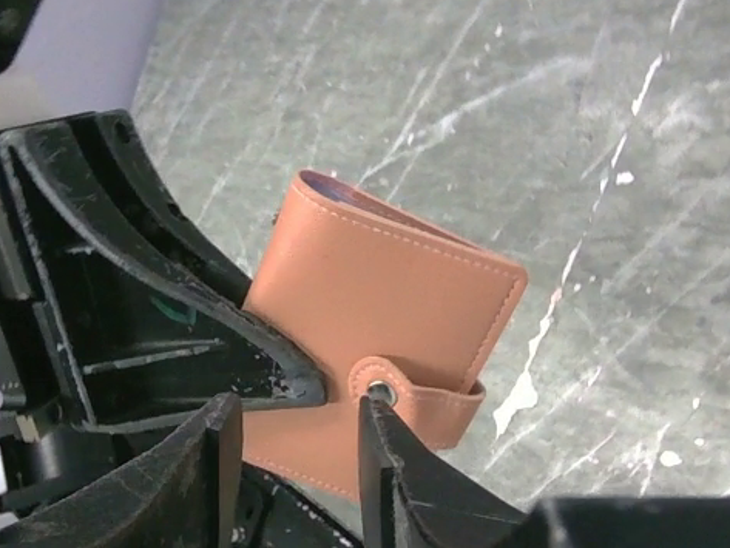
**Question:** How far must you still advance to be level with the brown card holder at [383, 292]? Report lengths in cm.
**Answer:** Around 5.8 cm to go.

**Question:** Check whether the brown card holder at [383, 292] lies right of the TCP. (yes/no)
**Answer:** Yes

